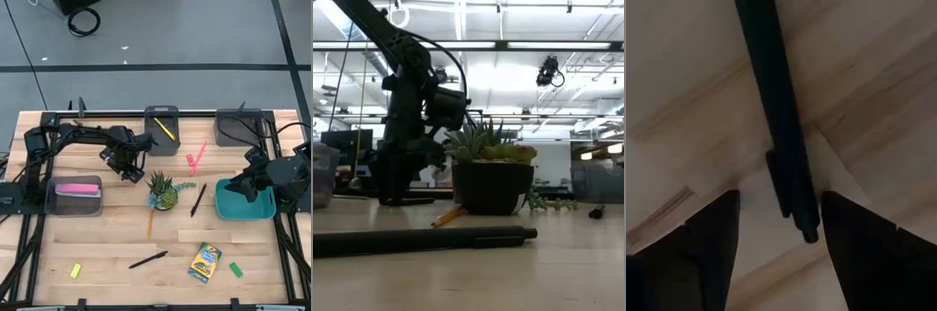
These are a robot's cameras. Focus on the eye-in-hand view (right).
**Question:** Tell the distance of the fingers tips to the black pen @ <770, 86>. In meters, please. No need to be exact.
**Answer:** 0.05 meters

